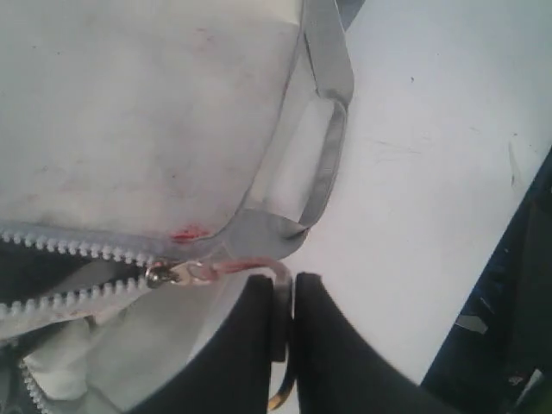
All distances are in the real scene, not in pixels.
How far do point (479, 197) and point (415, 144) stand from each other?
96mm

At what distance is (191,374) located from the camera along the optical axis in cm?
7.1

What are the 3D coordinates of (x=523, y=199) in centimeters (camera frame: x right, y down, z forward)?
(28.1, 1.3, 48.2)

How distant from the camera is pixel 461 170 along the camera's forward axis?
452 millimetres

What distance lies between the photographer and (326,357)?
7.7 cm

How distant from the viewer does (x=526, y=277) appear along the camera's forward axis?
1.475 ft

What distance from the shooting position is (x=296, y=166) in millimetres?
356

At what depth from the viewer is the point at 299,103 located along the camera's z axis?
363 millimetres

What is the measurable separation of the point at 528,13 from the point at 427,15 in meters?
0.179

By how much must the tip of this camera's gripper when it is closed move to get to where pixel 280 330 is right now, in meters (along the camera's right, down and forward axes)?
(0.000, -0.001, -0.027)

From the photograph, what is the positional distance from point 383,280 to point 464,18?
32.7cm

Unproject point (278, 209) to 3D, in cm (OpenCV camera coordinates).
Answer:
(0.3, 1.7, 33.9)

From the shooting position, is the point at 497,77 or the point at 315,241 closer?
the point at 315,241

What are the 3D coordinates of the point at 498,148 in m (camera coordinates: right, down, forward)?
(0.250, -0.044, 0.480)

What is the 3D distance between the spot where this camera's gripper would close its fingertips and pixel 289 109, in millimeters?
258

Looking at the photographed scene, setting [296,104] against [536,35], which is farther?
[536,35]

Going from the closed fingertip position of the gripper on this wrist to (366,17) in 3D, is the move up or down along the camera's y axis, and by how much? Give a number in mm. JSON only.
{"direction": "up", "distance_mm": 207}

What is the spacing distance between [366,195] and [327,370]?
331 millimetres

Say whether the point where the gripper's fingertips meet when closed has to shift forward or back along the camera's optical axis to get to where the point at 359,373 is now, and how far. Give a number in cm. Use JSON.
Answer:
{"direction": "back", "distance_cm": 4.9}

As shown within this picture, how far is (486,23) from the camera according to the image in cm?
51.4

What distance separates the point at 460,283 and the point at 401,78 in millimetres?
216

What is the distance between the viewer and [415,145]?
431 millimetres

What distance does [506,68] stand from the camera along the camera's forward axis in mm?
513

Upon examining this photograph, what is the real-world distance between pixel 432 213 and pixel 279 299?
0.361m
